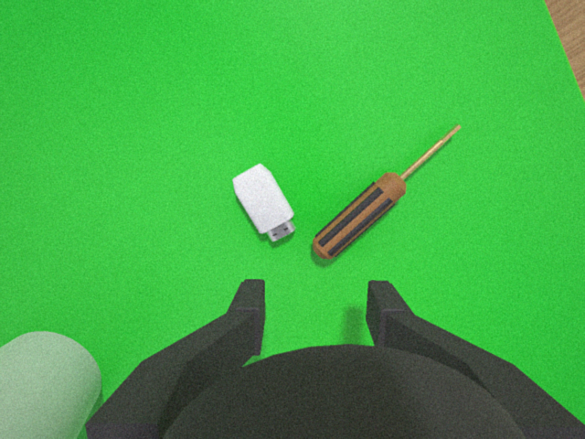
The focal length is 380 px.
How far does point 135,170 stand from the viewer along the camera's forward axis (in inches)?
7.39

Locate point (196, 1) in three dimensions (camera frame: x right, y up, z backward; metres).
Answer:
(-0.042, 0.096, -0.166)

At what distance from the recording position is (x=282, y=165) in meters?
0.186

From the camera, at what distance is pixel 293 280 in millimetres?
203

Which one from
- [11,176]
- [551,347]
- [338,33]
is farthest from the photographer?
[551,347]

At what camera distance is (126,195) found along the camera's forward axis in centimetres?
19.1

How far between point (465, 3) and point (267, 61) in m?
0.090

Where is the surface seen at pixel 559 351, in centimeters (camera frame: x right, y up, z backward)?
(15.1, -7.5, -21.2)

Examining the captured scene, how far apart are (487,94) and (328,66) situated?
75 mm

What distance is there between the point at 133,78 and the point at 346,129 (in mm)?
103

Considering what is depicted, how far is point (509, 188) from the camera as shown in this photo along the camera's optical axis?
0.187m

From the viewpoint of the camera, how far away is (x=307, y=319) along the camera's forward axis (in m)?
0.210

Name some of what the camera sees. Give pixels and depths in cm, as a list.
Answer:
- plug (264,202): 18.0 cm
- screwdriver (368,207): 17.6 cm

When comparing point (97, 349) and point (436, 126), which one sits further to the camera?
point (97, 349)

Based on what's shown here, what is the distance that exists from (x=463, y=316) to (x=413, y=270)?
0.041 metres

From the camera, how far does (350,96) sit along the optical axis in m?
0.176

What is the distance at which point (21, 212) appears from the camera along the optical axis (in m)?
0.195

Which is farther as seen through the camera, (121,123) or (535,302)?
(535,302)
